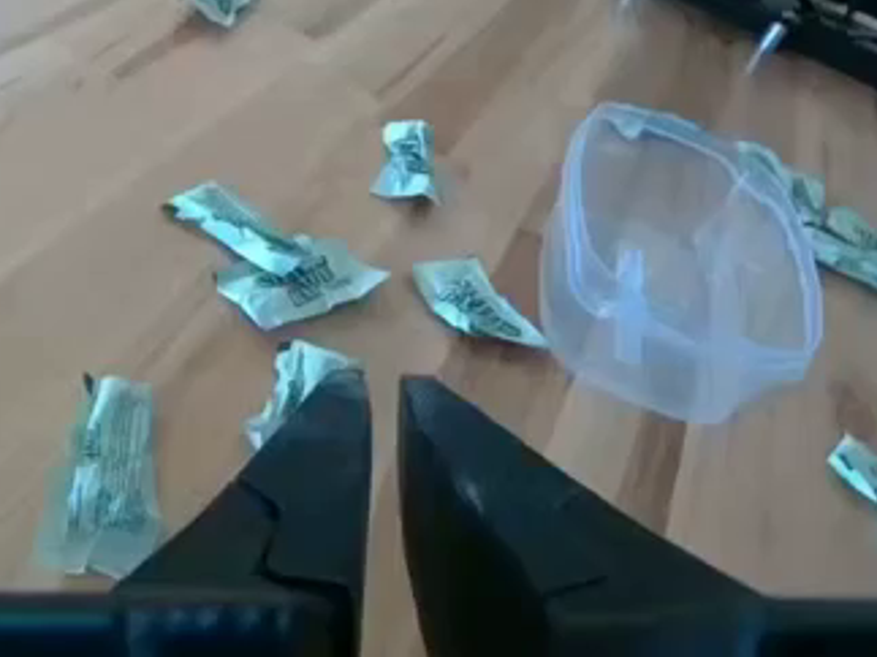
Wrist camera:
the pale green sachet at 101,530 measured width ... 2.8 centimetres
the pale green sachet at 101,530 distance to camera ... 22.6 centimetres
